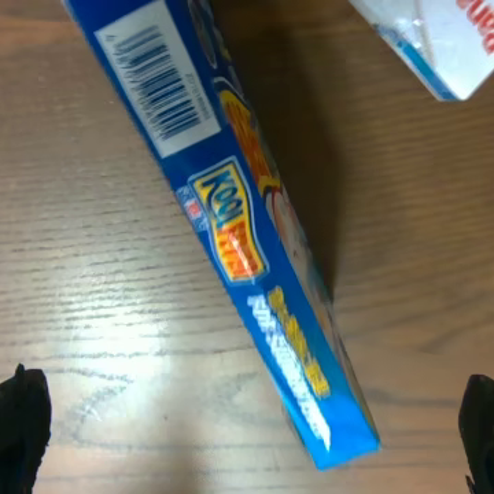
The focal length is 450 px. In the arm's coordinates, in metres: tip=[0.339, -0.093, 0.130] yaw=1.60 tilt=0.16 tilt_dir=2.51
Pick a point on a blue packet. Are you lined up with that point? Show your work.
Blue packet: pixel (155, 41)
Going straight down, the gripper lands at: (240, 318)
Error right in the image: about -0.021 m
Error up in the image: about 0.076 m
Image right, in the arm's axes = (cos(yaw), sin(yaw)) = (cos(1.60), sin(1.60)) = (-0.029, 1.000)
Image up, in the arm's axes = (-sin(yaw), cos(yaw)) = (-1.000, -0.029)
Move = error right * image right + error up * image up = -0.021 * (-0.029, 1.000) + 0.076 * (-1.000, -0.029) = (-0.075, -0.023) m
Target = tip + move = (0.339, -0.093) + (-0.075, -0.023) = (0.264, -0.116) m
Distance to move = sqrt((-0.075)^2 + (-0.023)^2) = 0.078 m
Lined up (within 0.02 m)? 0.078 >= 0.02, so no
